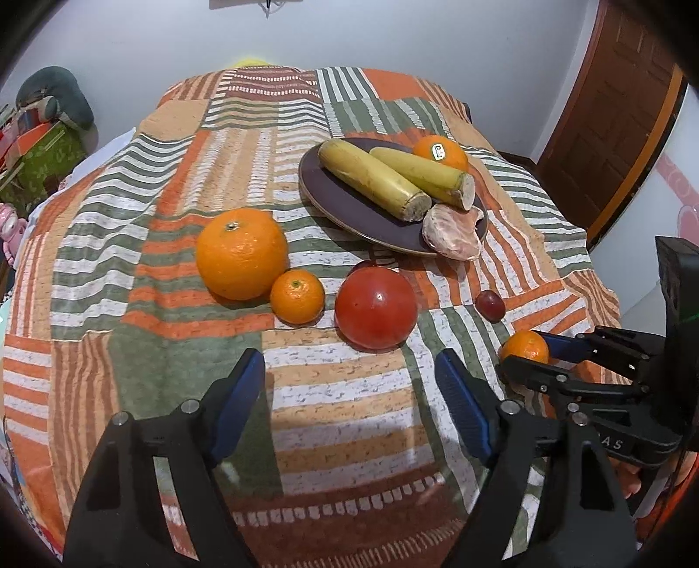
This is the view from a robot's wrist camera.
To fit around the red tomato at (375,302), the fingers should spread 0.05 m.
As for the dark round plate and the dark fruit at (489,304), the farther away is the dark round plate.
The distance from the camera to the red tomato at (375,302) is 0.14 m.
